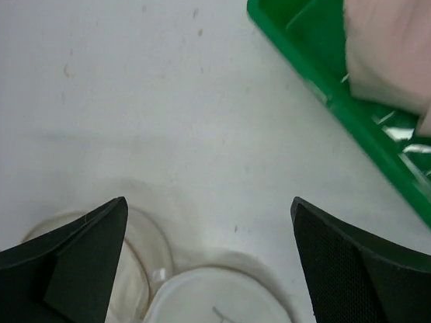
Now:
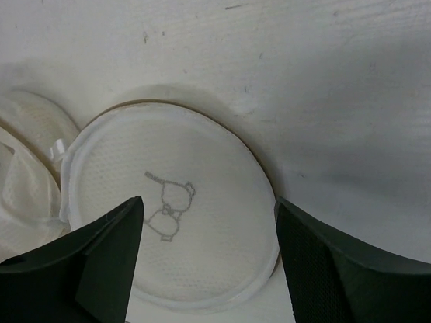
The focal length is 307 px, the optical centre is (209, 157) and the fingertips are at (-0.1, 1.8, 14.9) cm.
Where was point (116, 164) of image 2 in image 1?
[193, 298]
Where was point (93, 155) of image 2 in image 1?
[180, 289]
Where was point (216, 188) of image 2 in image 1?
out of view
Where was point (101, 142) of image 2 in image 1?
[187, 282]
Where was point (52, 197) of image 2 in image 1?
[139, 303]
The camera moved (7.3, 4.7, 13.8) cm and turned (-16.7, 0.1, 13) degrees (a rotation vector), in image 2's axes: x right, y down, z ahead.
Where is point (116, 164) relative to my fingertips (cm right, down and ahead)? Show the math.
Same point in image 1: (193, 298)
Lens distortion: small
With the camera's turn undone = (193, 298) rotated by (16.7, -0.1, -13) degrees = (214, 201)
Shift in x = 214 - 116 = 98 px
Pixels from centre = 214 - 209 = 5 px
Depth = (focal length × move right - pixels from centre × move ahead) / shift = (307 × 7.3 - 5 × 13.8) / 98 = (2241.1 - 69) / 98 = 2172.1 / 98 = 22.2 cm
Right of the camera = (x - centre x) × depth / focal length = (116 - 209) × 22.2 / 307 = -6.7 cm
Down from the camera = (y - centre y) × depth / focal length = (164 - 157) × 22.2 / 307 = 0.5 cm
Offset = (right, down, depth) - fingertips = (-6.7, 0.5, 22.2) - (-0.1, 1.8, 14.9) = (-6.6, -1.3, 7.3) cm
Between the fingers? no
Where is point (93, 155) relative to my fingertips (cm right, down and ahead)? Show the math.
Same point in image 1: (180, 289)
Lens distortion: small
With the camera's turn undone = (180, 289) rotated by (16.7, -0.1, -13) degrees = (200, 196)
Shift in x = 200 - 93 = 107 px
Pixels from centre = 200 - 209 = -9 px
Depth = (focal length × move right - pixels from centre × move ahead) / shift = (307 × 7.3 - (-9) × 13.8) / 107 = (2241.1 - (-124.2)) / 107 = 2365.3 / 107 = 22.1 cm
Right of the camera = (x - centre x) × depth / focal length = (93 - 209) × 22.1 / 307 = -8.4 cm
Down from the camera = (y - centre y) × depth / focal length = (155 - 157) × 22.1 / 307 = -0.1 cm
Offset = (right, down, depth) - fingertips = (-8.4, -0.1, 22.1) - (-0.1, 1.8, 14.9) = (-8.3, -1.9, 7.2) cm
Between the fingers? no
